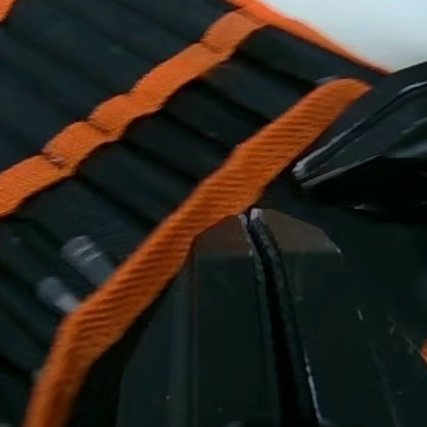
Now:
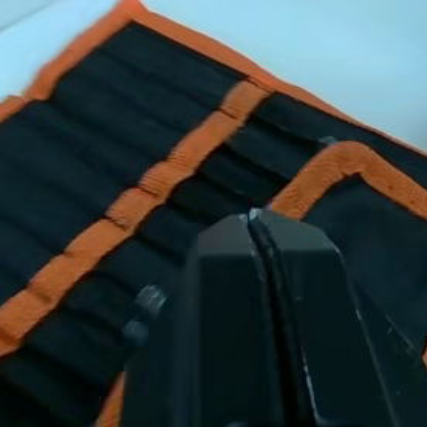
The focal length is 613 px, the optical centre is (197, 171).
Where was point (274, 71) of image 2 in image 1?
[270, 3]
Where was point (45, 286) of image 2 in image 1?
out of view
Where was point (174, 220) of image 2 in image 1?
[126, 160]
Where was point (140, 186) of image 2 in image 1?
[92, 120]
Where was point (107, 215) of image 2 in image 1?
[46, 150]
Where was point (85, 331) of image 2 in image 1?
out of view
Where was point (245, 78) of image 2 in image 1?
[235, 9]
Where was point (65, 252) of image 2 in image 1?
out of view
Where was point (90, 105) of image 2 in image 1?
[48, 31]
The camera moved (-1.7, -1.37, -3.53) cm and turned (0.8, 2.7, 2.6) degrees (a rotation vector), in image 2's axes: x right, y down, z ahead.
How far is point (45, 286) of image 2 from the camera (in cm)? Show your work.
Same point in image 1: out of view, so can't triangulate
Depth ≈ 16.0 cm
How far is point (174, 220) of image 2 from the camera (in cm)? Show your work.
Same point in image 1: (126, 160)
Lens distortion: small
With the camera's turn undone = (126, 160) rotated by (-0.8, -2.7, -2.6) degrees = (96, 172)
Shift in x = 96 - 174 = -78 px
Pixels from centre = 96 - 197 = -101 px
Depth = (focal length · move right - pixels from centre · move ahead) / shift = (613 · (-1.7) - (-101) · (-3.53)) / (-78) = (-1042.1 - 356.53) / (-78) = -1398.63 / (-78) = 17.9 cm
